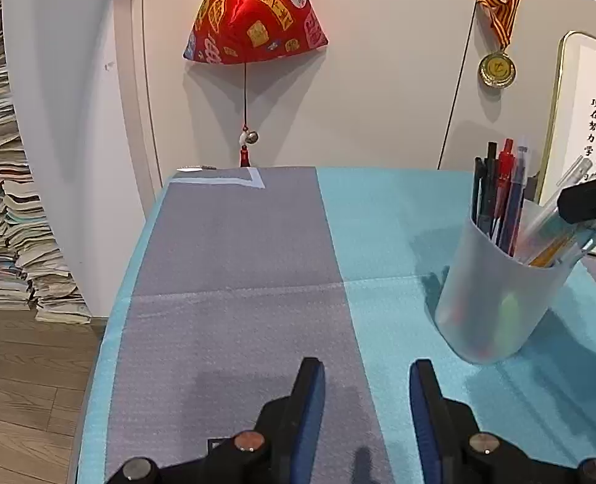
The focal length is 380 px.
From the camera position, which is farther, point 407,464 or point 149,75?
point 149,75

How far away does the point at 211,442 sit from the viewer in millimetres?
190

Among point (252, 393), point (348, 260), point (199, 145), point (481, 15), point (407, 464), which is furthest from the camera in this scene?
point (199, 145)

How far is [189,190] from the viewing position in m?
0.40

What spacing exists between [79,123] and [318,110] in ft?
1.32

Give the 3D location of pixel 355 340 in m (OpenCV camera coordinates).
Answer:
(0.038, 0.066, 0.248)

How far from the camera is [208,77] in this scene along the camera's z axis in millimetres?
561

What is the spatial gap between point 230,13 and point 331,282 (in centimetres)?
30.9

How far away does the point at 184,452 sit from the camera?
18.5 cm

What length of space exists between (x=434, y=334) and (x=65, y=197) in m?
0.67

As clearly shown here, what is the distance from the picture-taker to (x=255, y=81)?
56.8cm

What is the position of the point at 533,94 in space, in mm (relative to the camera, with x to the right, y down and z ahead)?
(413, -286, 558)

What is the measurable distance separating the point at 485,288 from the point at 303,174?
0.879 feet

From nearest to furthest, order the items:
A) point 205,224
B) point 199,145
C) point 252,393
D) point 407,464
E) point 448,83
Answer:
1. point 407,464
2. point 252,393
3. point 205,224
4. point 448,83
5. point 199,145

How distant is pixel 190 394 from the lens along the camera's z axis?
0.21m

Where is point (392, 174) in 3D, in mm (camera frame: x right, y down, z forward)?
(108, -80, 429)

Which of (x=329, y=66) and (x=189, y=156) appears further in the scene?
(x=189, y=156)

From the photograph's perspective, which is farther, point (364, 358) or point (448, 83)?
point (448, 83)

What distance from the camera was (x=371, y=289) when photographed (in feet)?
0.94

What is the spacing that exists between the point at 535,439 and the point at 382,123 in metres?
0.55

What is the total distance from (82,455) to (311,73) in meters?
0.57

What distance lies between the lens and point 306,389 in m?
0.10

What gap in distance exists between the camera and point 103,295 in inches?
30.54
